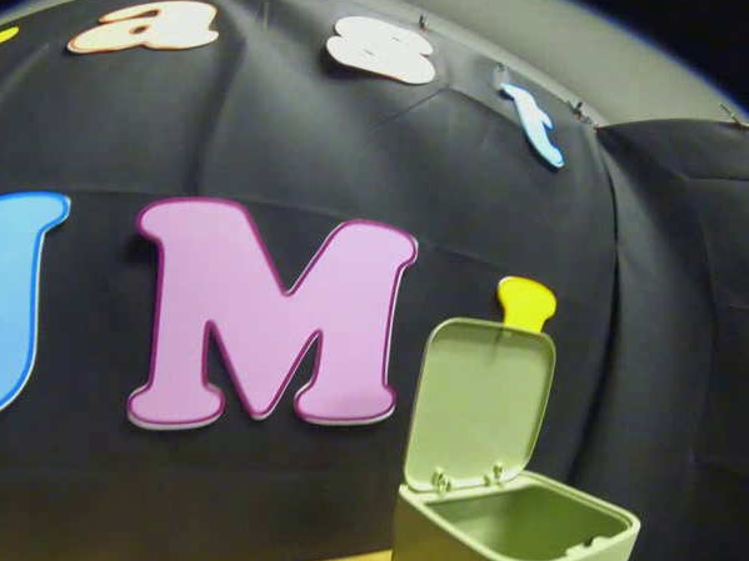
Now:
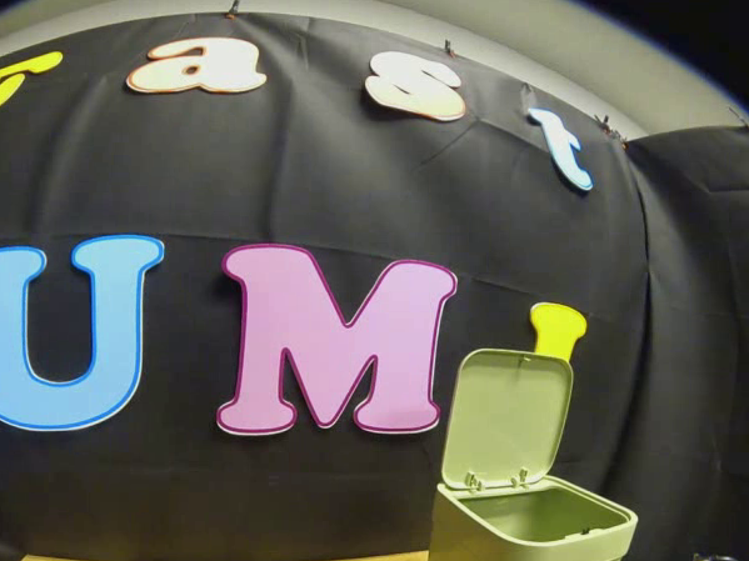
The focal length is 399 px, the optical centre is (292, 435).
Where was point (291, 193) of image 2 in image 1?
[228, 143]
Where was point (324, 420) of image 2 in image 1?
[258, 409]
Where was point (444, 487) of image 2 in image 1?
[407, 490]
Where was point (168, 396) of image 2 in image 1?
[73, 384]
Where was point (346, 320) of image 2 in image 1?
[286, 287]
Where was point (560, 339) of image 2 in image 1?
[529, 318]
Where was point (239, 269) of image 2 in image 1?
[156, 226]
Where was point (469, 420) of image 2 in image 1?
[436, 407]
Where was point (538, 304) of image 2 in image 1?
[506, 278]
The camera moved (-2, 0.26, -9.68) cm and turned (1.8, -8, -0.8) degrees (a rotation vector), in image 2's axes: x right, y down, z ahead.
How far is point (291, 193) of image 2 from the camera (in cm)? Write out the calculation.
In image 1: (228, 143)
Lens distortion: too large to triangulate
Depth ≈ 46.6 cm
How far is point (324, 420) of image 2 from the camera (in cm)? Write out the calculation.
In image 1: (258, 409)
Lens distortion: small
With the camera's turn undone = (258, 409) rotated by (-1.8, 8, 0.8) degrees = (314, 422)
Disparity in x = 314 - 324 = -10 px
Pixels from centre = 314 - 292 = 22 px
Depth = (focal length × move right - pixels from centre × move ahead) / disparity = (399 × (-2) - 22 × (-9.68)) / (-10) = (-798 - (-212.96)) / (-10) = -585.04 / (-10) = 58.5 cm
